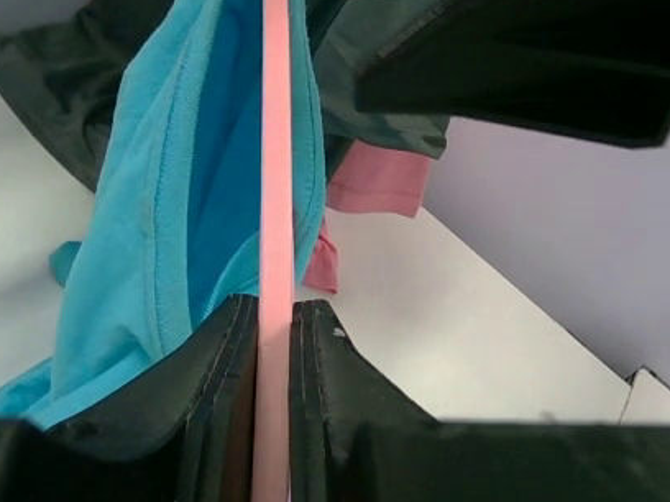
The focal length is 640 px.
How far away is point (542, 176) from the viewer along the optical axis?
2.514 ft

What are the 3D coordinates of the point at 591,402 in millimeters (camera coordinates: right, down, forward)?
(269, 159, 688)

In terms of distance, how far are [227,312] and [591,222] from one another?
705 millimetres

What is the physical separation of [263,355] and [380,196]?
438 mm

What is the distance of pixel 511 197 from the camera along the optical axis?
0.795m

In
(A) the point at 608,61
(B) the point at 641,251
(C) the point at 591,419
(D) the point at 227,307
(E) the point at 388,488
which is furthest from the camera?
(B) the point at 641,251

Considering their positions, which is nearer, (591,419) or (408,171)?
(408,171)

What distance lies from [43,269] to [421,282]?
1.259 ft

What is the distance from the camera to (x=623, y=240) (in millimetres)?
744

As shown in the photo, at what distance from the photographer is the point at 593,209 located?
749mm

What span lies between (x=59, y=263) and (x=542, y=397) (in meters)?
0.474

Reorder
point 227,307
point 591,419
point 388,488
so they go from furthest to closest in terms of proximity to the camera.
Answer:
point 591,419, point 227,307, point 388,488

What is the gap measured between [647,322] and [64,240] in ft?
2.100

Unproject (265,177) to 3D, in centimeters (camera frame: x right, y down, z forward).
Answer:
(-1.5, -1.6, 14.1)

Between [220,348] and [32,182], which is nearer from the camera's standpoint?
[220,348]

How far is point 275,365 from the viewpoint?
119mm

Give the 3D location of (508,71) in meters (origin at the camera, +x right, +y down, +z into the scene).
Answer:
(0.044, -0.046, 0.164)

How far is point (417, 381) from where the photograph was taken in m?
0.589

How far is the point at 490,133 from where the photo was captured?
782mm

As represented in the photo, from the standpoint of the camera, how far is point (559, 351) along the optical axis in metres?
0.726

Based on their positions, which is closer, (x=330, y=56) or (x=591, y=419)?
(x=330, y=56)

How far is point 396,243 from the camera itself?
0.727 m

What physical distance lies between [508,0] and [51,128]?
0.531m
